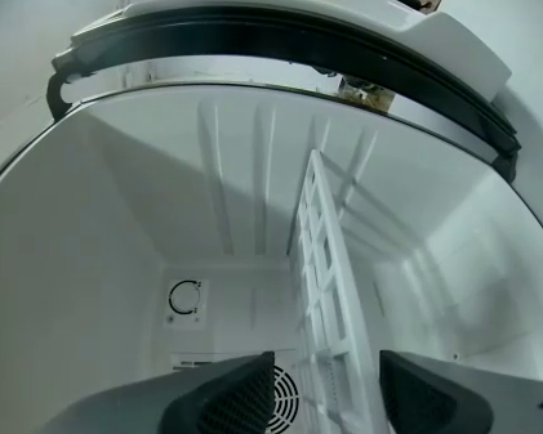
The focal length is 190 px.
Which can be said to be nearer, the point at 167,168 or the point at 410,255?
the point at 167,168

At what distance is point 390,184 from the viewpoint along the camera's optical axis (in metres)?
0.16

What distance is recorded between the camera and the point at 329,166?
157 mm

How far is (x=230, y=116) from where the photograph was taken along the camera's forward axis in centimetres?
13.9

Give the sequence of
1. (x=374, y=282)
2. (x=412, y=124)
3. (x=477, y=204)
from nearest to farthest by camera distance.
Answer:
(x=412, y=124)
(x=477, y=204)
(x=374, y=282)

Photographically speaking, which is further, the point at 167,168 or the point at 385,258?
the point at 385,258

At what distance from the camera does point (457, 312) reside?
0.15 meters

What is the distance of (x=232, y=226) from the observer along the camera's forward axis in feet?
0.70

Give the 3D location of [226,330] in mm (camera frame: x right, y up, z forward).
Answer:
(-59, -129, 209)

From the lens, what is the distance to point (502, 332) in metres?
0.08

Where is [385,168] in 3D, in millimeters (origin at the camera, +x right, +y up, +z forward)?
(95, 47, 151)

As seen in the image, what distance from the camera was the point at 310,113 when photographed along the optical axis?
13.3 centimetres

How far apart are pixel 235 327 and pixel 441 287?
27.2 cm

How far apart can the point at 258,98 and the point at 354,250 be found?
19.4cm

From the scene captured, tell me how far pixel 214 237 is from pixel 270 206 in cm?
8.1

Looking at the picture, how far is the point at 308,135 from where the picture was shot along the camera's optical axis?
0.14m

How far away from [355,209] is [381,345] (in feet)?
0.55

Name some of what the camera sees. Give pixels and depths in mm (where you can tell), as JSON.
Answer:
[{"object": "dial", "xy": [186, 299], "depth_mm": 234}, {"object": "round fan grille", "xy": [281, 397], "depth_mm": 153}, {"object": "shelf", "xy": [329, 263]}]
